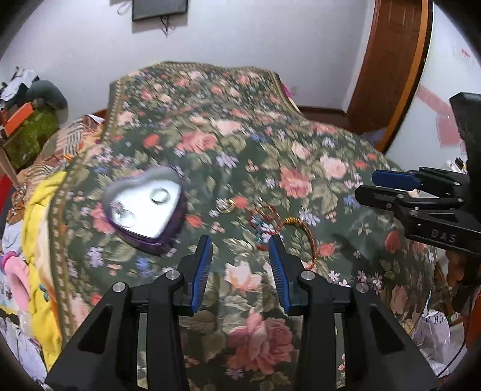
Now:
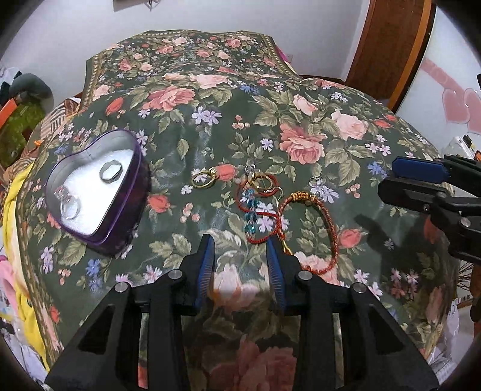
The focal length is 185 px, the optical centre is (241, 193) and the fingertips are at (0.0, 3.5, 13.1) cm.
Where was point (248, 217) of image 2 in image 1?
[256, 232]
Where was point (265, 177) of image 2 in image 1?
[268, 207]
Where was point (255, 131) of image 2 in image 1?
[262, 173]
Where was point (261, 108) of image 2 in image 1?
[267, 154]
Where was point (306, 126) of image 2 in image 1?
[300, 169]
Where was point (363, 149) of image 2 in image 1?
[341, 186]
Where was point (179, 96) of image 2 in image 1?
[206, 141]
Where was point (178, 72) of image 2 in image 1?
[200, 115]
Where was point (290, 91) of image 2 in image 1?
[290, 138]
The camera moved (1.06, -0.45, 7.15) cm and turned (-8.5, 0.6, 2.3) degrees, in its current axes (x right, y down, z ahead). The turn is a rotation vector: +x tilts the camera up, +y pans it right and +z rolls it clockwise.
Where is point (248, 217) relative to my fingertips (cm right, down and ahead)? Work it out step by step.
Match in image 1: (256, 232)
Lens distortion: too large to triangulate
Depth by eye ≈ 13.7 cm
Right of the camera = (x - centre x) · depth / focal length = (248 - 241) · 13.7 / 185 = 0.5 cm
Down from the camera = (y - centre y) · depth / focal length = (217 - 193) · 13.7 / 185 = 1.8 cm
From the fingertips = (right, down, depth) - fingertips = (0.5, 1.8, 13.7) - (0.0, 3.5, 13.1) = (0.5, -1.7, 0.6) cm
Is that point where the fingertips would close? maybe
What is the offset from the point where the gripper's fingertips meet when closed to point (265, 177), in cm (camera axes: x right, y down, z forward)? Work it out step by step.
Match in image 1: (268, 207)
Lens distortion: small
Without the rotation = (268, 207) rotated by (8.5, -0.6, -2.3) degrees = (266, 178)
Disparity in x = 266 - 265 = 1 px, too small to triangulate
Depth by eye ≈ 16.3 cm
Right of the camera = (x - centre x) · depth / focal length = (265 - 241) · 16.3 / 185 = 2.1 cm
Down from the camera = (y - centre y) · depth / focal length = (177 - 193) · 16.3 / 185 = -1.4 cm
From the fingertips = (right, down, depth) - fingertips = (2.1, -1.4, 16.3) - (0.0, 3.5, 13.1) = (2.1, -4.9, 3.2) cm
Is that point where the fingertips would close? no
